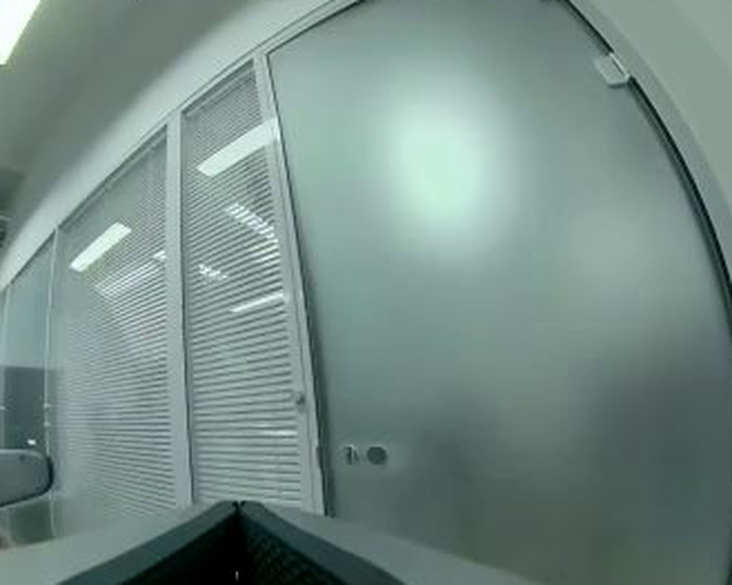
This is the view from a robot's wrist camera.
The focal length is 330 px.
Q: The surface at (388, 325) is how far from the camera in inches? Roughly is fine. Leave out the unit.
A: 29
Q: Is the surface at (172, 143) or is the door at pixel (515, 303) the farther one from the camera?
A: surface at (172, 143)
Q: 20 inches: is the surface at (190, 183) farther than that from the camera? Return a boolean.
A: True
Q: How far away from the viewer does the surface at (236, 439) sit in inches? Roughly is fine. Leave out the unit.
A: 30
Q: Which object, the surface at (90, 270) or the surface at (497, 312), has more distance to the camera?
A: surface at (90, 270)
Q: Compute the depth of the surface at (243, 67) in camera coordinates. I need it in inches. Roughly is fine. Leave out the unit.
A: 44
